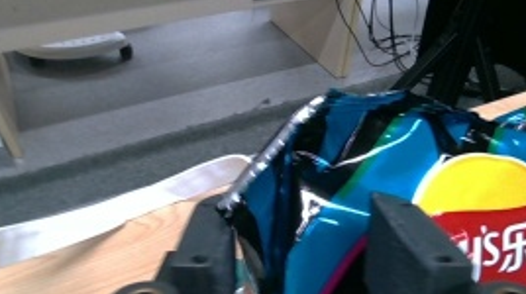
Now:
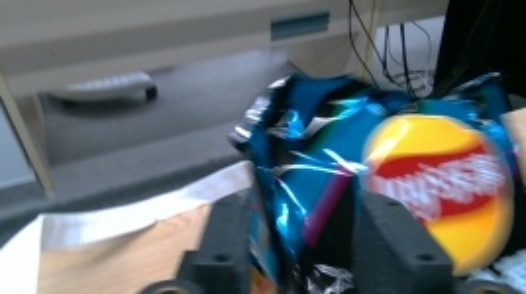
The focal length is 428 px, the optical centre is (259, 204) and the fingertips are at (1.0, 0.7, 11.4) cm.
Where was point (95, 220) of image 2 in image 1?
[55, 226]
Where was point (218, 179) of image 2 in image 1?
[193, 175]
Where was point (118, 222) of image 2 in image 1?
[83, 225]
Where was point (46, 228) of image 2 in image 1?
out of view
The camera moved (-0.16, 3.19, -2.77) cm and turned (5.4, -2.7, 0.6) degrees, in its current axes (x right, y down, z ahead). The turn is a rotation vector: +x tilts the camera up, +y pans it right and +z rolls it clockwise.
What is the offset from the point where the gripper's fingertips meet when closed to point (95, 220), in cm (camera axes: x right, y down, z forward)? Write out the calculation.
Same point in image 1: (55, 226)
Lens distortion: small
With the camera's turn undone = (55, 226) rotated by (-5.4, 2.7, -0.6) degrees = (78, 268)
Shift in y = 268 - 220 = 48 px
Pixels from centre = 268 - 204 = 64 px
Depth = (focal length · move down - pixels from centre · move ahead) / shift = (428 · 3.19 - 64 · (-2.77)) / 48 = (1365.32 - (-177.28)) / 48 = 1542.6 / 48 = 32.1 cm
Right of the camera = (x - centre x) · depth / focal length = (95 - 259) · 32.1 / 428 = -12.3 cm
Down from the camera = (y - centre y) · depth / focal length = (220 - 204) · 32.1 / 428 = 1.2 cm
Offset = (right, down, depth) - fingertips = (-12.3, 1.2, 32.1) - (1.0, 0.7, 11.4) = (-13.3, 0.5, 20.7) cm
Between the fingers? no
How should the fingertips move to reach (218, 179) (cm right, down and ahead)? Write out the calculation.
Same point in image 1: (193, 175)
Lens distortion: small
With the camera's turn undone = (193, 175) rotated by (-5.4, 2.7, -0.6) degrees = (214, 216)
Shift in y = 216 - 179 = 37 px
Pixels from centre = 216 - 204 = 12 px
Depth = (focal length · move down - pixels from centre · move ahead) / shift = (428 · 3.19 - 12 · (-2.77)) / 37 = (1365.32 - (-33.24)) / 37 = 1398.56 / 37 = 37.8 cm
Right of the camera = (x - centre x) · depth / focal length = (218 - 259) · 37.8 / 428 = -3.6 cm
Down from the camera = (y - centre y) · depth / focal length = (179 - 204) · 37.8 / 428 = -2.2 cm
Offset = (right, down, depth) - fingertips = (-3.6, -2.2, 37.8) - (1.0, 0.7, 11.4) = (-4.6, -2.9, 26.4) cm
Between the fingers? no
